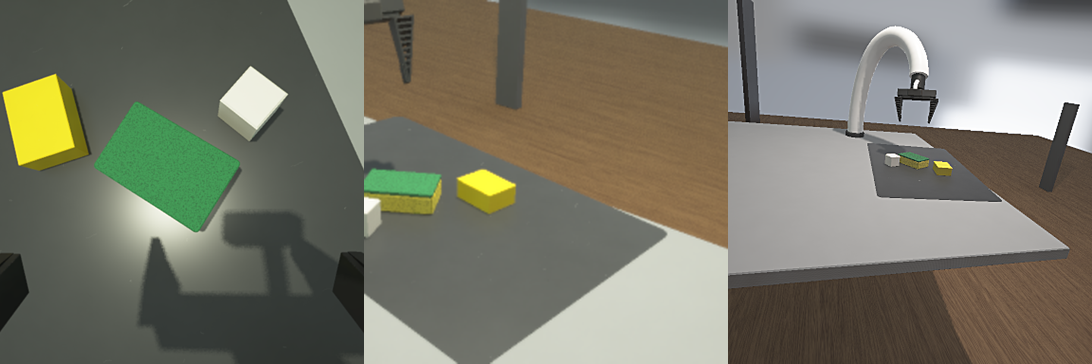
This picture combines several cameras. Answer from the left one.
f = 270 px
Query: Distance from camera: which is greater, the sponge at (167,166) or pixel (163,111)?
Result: Pixel (163,111).
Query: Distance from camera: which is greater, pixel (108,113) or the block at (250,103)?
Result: Pixel (108,113).
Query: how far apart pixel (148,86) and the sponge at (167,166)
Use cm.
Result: Approx. 9.2 centimetres.
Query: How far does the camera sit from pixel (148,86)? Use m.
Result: Approx. 0.255 metres.
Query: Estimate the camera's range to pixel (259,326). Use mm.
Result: Approx. 223 millimetres.
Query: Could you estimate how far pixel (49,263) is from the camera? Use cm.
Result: Approx. 24.2 centimetres.
